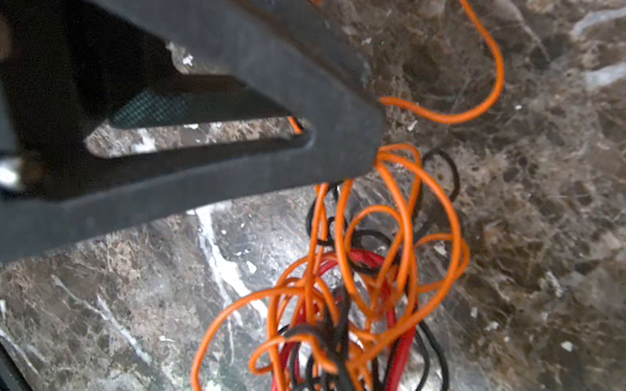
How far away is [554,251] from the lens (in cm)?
10.9

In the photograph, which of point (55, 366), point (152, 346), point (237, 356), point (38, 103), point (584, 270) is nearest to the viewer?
point (38, 103)

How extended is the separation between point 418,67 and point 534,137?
48 mm

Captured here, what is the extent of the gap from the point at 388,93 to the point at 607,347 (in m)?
0.11

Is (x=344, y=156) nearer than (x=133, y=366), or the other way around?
(x=344, y=156)

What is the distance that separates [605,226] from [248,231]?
138 millimetres

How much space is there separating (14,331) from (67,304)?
0.174 ft

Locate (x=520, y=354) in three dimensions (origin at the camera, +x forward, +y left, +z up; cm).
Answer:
(11.3, -7.2, -5.2)

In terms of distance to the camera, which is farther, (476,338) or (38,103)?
(476,338)

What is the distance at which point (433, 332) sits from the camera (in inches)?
5.04

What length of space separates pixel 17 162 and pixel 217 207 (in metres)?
0.11

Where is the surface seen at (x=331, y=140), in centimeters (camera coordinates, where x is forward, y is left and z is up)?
(7.7, -0.4, 1.0)

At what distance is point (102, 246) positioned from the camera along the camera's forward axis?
215 mm

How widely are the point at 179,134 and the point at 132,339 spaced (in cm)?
10.3

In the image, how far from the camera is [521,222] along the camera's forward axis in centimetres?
11.5

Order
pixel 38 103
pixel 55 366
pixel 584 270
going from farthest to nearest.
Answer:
pixel 55 366 > pixel 584 270 > pixel 38 103

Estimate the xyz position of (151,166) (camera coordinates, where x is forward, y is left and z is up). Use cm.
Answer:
(8.0, 3.1, 0.5)

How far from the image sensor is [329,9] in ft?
0.50

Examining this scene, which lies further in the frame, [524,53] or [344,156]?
[524,53]

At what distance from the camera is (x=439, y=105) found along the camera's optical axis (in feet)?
0.43

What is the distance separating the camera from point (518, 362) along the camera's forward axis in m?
0.11

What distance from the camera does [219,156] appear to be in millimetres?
79

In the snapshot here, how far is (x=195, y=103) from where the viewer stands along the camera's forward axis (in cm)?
11.7
